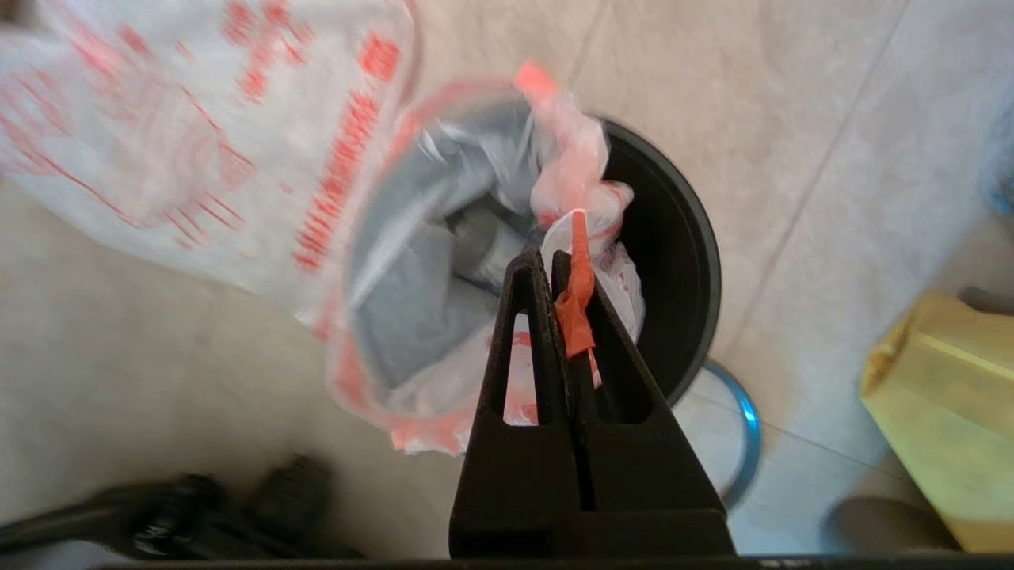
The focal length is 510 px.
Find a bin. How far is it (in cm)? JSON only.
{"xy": [674, 262], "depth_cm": 38.2}
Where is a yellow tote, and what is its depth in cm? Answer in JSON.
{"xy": [943, 420], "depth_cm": 51.7}
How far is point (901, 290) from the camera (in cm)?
59.5
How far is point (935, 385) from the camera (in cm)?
52.6
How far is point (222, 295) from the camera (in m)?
0.65
